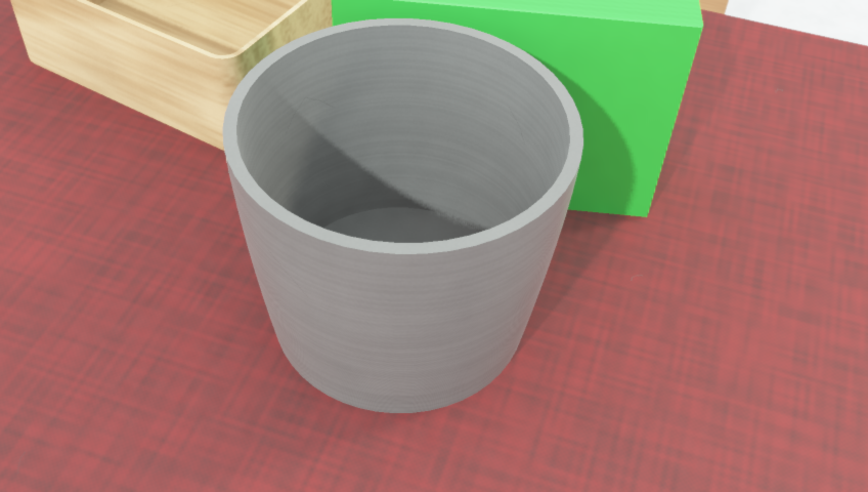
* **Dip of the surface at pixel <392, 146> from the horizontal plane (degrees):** 84°
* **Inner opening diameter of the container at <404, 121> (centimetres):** 9.8 cm
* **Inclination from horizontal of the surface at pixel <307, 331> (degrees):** 84°
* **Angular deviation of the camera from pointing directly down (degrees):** 43°
